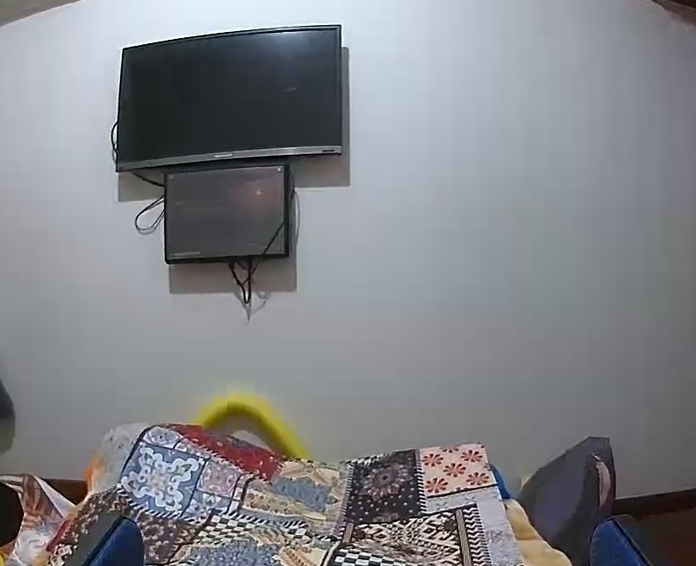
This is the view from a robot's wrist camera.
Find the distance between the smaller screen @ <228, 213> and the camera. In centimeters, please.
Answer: 159.2
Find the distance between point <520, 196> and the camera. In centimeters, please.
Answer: 164.9
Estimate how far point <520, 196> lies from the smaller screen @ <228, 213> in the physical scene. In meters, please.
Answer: 0.914
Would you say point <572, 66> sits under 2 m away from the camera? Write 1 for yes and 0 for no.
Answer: 1
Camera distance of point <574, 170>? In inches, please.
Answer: 64.7
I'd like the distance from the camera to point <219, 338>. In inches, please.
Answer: 66.0
